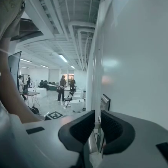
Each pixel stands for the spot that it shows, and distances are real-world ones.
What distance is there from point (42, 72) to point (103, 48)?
5201mm

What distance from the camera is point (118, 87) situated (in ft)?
0.43

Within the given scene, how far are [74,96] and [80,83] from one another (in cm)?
103.2

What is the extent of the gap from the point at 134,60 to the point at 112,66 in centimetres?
9.2

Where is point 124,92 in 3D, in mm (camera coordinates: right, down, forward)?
(85, 19, 104)

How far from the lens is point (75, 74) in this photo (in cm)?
420.9

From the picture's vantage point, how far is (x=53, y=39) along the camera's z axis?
1490 millimetres

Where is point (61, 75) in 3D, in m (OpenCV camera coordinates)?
(-1.643, -0.615, 4.205)

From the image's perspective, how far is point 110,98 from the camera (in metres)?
0.17

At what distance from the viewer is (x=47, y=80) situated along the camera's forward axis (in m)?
4.32

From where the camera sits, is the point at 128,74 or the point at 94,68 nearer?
the point at 128,74

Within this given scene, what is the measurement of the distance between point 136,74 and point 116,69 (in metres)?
0.07

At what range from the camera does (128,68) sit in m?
0.09

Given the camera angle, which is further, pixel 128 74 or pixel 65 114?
pixel 65 114

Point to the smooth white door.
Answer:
(157, 59)

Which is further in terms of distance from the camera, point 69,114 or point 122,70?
point 69,114

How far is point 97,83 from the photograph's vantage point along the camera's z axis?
1.081ft

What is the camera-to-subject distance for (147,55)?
4.6 cm
